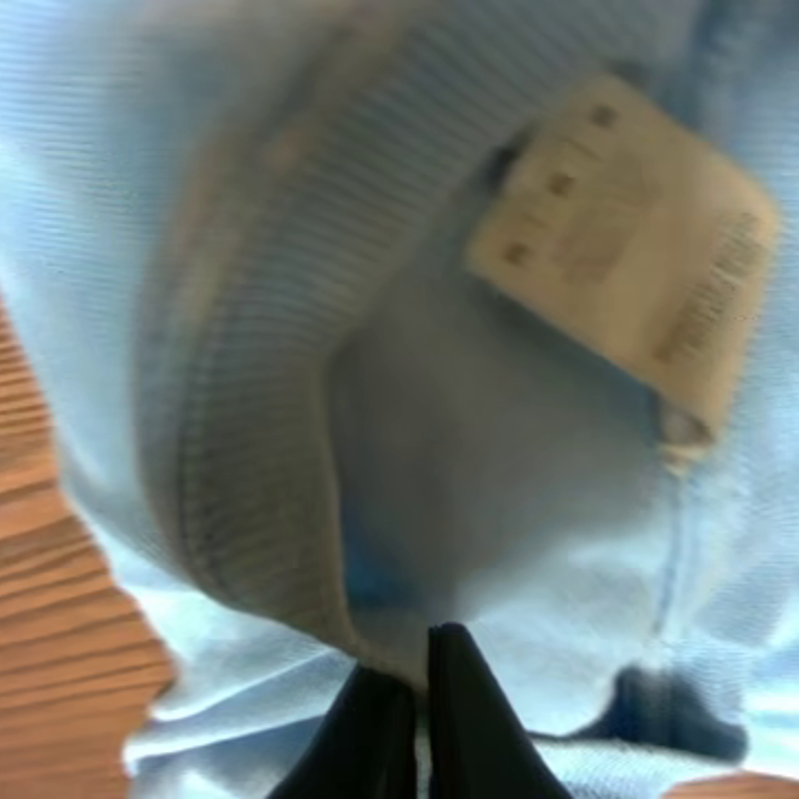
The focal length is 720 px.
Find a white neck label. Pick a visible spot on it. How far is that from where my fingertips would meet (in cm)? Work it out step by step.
Where the fingertips would meet: at (418, 660), depth ≈ 9.5 cm
White neck label: at (624, 234), depth ≈ 12.3 cm
Forward = object depth - fingertip depth = 12.3 - 9.5 = 2.8 cm
Right of the fingertips ≈ 3.5 cm
Down from the fingertips ≈ -6.3 cm
Straight-line distance = sqrt(forward^2 + right^2 + down^2) = sqrt(2.8^2 + 3.5^2 + (-6.3)^2) = 7.7 cm
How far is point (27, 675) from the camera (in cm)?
20.6
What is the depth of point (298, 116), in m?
0.122
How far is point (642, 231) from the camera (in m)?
0.123
